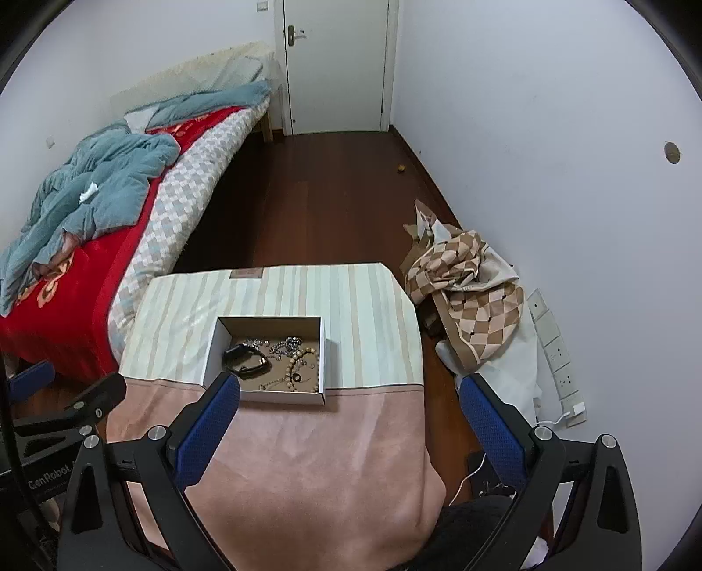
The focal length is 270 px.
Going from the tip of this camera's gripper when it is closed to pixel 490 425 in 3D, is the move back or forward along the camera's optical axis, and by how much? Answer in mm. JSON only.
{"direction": "back", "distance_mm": 48}

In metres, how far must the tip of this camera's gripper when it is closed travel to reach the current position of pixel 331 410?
0.30

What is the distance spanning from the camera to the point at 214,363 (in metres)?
0.38

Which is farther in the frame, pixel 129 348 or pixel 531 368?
pixel 531 368

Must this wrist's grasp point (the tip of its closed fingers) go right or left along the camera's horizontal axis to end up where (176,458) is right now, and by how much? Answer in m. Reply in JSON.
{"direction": "left", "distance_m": 0.053}

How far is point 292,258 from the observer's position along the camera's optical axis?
1182 millimetres

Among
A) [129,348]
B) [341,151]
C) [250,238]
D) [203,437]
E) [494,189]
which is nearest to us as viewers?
[203,437]

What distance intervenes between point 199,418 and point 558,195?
86.5 centimetres

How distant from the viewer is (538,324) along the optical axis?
70.8 cm

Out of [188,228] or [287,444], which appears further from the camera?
[188,228]

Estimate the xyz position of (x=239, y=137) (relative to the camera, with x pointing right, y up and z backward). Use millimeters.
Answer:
(-553, 810, -1107)

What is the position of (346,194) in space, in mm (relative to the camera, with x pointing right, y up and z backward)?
(-16, 599, -1478)

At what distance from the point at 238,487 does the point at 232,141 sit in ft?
4.34

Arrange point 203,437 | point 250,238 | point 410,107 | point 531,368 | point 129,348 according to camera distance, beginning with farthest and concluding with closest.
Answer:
1. point 410,107
2. point 250,238
3. point 531,368
4. point 129,348
5. point 203,437

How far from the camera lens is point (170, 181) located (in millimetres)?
723

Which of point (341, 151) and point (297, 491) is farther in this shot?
point (341, 151)

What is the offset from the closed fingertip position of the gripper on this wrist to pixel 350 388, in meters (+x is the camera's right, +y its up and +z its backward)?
(0.001, -0.107, -0.284)

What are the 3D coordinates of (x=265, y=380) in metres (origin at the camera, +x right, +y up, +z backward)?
(-0.138, -0.134, -0.415)

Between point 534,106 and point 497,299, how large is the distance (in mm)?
644

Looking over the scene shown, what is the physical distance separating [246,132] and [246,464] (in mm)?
1484

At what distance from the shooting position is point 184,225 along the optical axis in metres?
0.67

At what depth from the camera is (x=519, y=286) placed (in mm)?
697

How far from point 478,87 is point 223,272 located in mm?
1159

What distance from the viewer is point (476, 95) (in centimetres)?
79.6

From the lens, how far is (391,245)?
1242 millimetres

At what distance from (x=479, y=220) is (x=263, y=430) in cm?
110.5

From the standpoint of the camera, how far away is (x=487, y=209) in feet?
3.14
